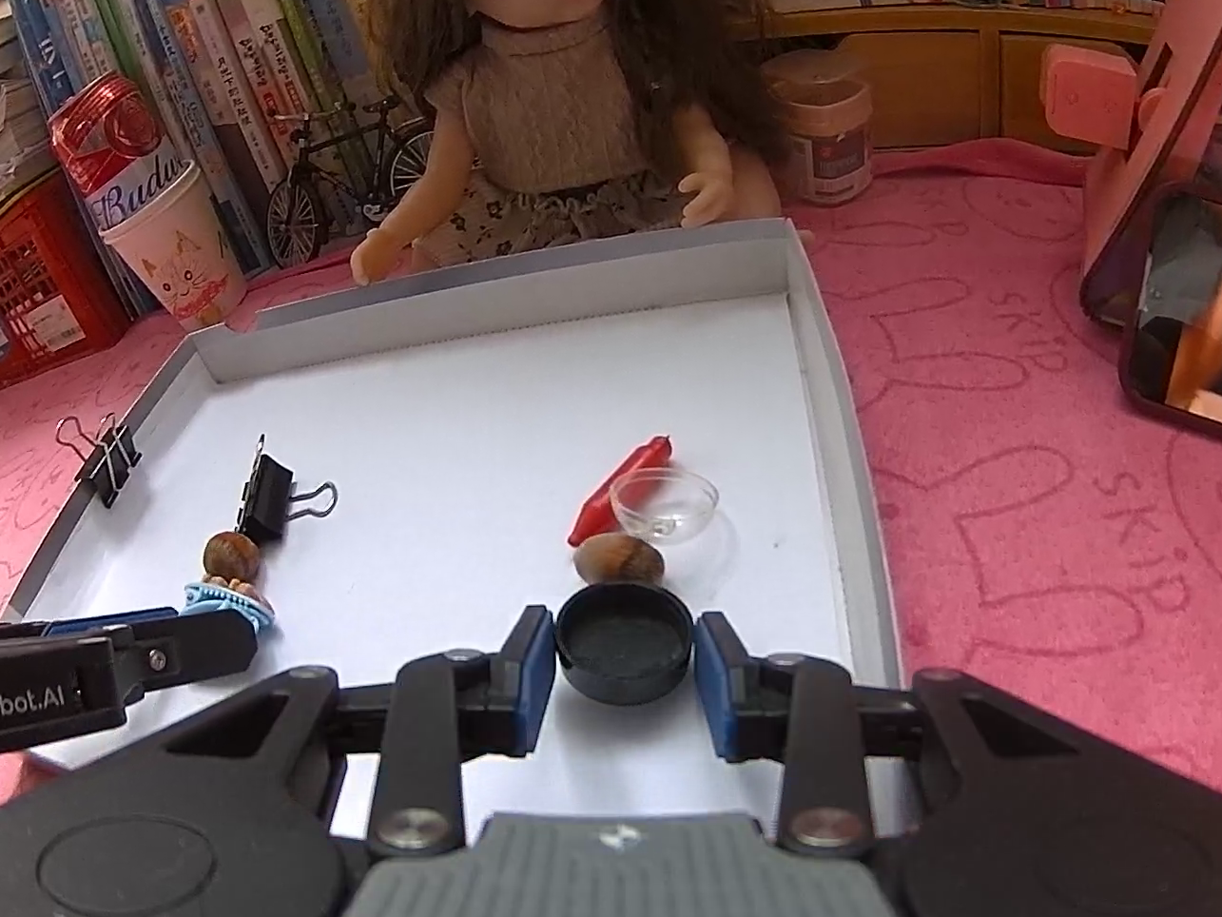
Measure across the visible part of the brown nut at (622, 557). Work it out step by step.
True size ~ 2.4 cm
Edges: (573, 557), (662, 558)
Size in the image = sqrt((662 - 573)**2 + (558 - 557)**2) = 89 px
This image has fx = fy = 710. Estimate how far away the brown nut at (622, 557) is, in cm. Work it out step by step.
Distance from the camera = focal length * true size / size in the image = 710 * 2.4 / 89 = 19.1 cm
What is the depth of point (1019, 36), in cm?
29.7
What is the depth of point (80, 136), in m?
0.29
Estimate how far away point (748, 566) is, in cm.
19.3
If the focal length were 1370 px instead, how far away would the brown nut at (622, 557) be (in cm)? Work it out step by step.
Distance from the camera = focal length * true size / size in the image = 1370 * 2.4 / 89 = 36.9 cm
